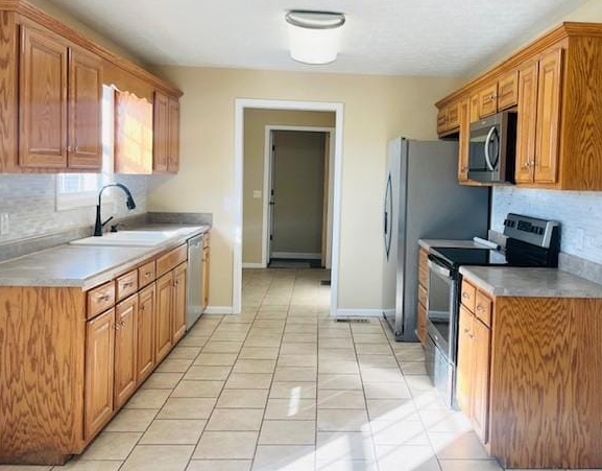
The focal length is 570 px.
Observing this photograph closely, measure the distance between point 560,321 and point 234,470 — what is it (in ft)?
5.37

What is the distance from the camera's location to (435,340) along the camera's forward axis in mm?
3691

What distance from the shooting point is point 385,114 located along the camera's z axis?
5373mm

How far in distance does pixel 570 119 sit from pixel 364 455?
6.13ft

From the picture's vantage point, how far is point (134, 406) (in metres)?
3.30

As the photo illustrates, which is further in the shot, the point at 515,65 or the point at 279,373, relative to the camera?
the point at 279,373

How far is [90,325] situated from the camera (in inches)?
103

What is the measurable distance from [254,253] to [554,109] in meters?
6.11

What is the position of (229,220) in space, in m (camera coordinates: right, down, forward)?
(-0.69, -0.14, 5.46)

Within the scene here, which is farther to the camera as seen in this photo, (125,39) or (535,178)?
(125,39)

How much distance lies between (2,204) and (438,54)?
10.8 ft

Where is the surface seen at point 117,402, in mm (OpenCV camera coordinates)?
(-976, 888, 3055)

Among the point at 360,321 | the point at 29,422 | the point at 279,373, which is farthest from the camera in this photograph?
the point at 360,321

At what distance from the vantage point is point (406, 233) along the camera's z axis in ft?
15.2

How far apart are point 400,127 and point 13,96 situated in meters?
3.62

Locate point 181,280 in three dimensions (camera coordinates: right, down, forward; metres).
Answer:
(-0.92, 0.34, 4.38)

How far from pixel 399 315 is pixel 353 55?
216cm

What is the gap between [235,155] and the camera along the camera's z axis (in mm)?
5403

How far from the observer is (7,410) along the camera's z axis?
101 inches

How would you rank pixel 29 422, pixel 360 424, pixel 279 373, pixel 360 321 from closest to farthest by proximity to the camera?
pixel 29 422 → pixel 360 424 → pixel 279 373 → pixel 360 321

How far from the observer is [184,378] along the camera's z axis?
3776mm

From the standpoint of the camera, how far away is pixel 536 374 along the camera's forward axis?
2601 mm

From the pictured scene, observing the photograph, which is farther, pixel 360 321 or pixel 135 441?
pixel 360 321
